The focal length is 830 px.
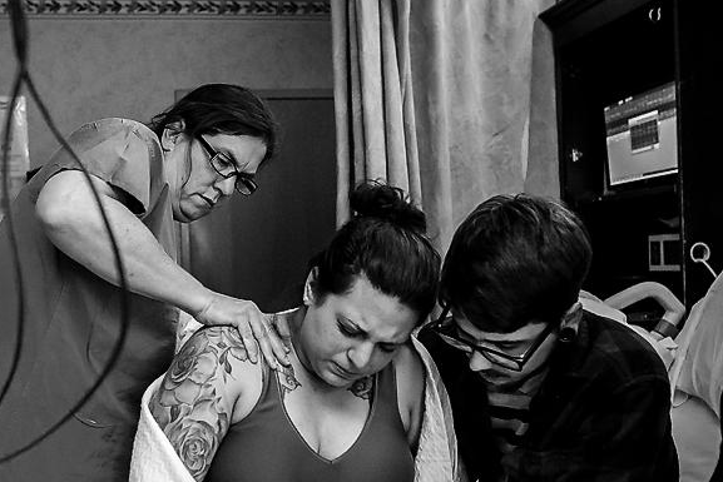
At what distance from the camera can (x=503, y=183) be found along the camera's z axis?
236cm

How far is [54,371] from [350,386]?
50 centimetres

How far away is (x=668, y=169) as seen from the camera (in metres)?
2.35

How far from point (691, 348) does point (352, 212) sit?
2.37ft

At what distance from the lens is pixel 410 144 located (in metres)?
2.19

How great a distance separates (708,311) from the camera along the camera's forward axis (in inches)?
66.9

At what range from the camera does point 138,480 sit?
117 centimetres

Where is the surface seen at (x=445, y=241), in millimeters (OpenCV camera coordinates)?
(218, 2, 2225)

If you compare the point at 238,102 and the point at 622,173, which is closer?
the point at 238,102

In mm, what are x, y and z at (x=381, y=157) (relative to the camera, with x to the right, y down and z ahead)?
(48, -211, 2124)

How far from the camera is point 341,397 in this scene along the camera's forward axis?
4.69 feet

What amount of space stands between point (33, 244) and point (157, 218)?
8.7 inches

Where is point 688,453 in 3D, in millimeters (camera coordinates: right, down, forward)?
(612, 403, 1619)

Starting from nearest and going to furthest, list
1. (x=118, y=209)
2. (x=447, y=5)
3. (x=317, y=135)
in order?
(x=118, y=209), (x=447, y=5), (x=317, y=135)

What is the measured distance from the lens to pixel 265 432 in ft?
4.26

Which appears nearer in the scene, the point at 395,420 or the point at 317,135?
the point at 395,420

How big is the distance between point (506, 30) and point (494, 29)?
0.04 m

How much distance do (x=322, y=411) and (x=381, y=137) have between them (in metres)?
0.93

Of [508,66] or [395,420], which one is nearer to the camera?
[395,420]

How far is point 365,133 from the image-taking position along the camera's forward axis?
214 centimetres

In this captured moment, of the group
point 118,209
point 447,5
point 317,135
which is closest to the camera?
point 118,209

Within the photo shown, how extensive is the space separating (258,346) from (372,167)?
0.87 metres

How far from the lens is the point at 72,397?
1253mm
